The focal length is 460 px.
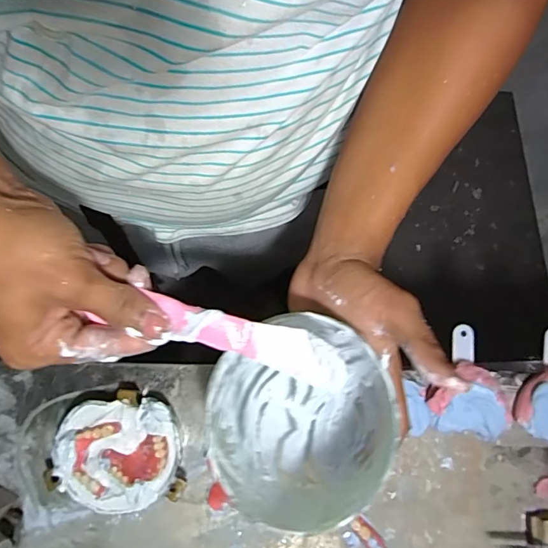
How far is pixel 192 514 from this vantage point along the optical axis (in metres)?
0.41

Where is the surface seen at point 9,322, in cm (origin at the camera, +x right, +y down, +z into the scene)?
(-13.9, 2.6, 23.7)

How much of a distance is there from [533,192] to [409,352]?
134.9 cm

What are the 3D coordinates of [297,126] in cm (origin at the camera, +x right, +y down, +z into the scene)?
(1.6, -10.4, 32.2)

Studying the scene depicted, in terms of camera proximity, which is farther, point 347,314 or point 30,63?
point 347,314

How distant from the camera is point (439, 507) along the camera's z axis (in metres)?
0.42

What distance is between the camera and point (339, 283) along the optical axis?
32.0 centimetres

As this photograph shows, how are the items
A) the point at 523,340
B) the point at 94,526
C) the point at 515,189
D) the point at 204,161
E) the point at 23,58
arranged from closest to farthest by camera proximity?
the point at 23,58 → the point at 204,161 → the point at 94,526 → the point at 523,340 → the point at 515,189

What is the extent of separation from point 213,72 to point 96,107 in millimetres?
72

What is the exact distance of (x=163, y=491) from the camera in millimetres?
388

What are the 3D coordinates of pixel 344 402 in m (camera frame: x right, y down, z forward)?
(0.055, 0.101, 0.362)

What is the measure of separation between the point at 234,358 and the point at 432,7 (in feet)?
0.93

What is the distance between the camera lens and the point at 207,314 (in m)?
0.28

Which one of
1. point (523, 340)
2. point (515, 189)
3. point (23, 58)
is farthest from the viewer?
point (515, 189)

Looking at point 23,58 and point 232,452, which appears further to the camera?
point 232,452

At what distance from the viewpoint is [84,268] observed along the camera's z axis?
0.24 metres

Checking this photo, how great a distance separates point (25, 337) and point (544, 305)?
1.37 metres

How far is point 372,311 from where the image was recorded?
30.7 centimetres

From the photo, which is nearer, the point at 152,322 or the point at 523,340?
the point at 152,322

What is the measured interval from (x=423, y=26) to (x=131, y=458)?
0.42m

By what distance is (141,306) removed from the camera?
0.876ft

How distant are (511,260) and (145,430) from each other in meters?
1.25

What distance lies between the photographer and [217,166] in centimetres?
30.8
